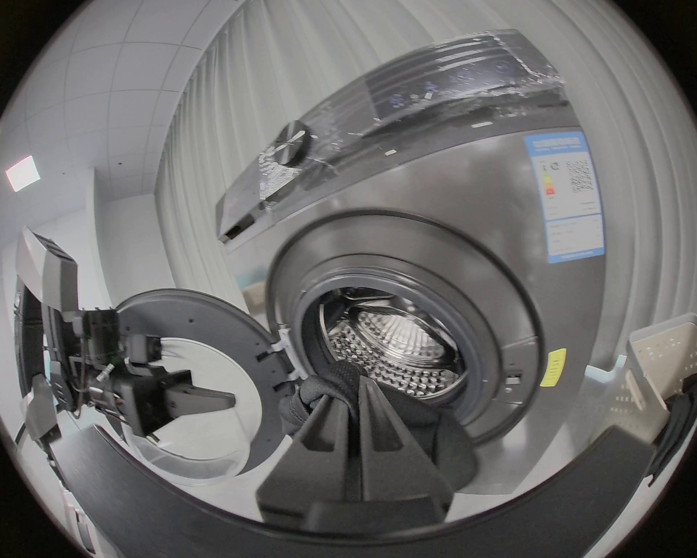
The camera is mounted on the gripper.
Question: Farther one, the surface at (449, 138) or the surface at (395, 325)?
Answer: The surface at (395, 325) is deeper.

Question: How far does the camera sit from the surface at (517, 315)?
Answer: About 0.152 meters.

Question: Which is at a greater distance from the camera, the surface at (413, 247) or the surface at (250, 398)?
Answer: The surface at (250, 398) is the farther one.

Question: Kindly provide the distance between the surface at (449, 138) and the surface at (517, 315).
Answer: Looks like 0.185 meters.

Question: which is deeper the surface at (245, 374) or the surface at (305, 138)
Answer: I think the surface at (245, 374).

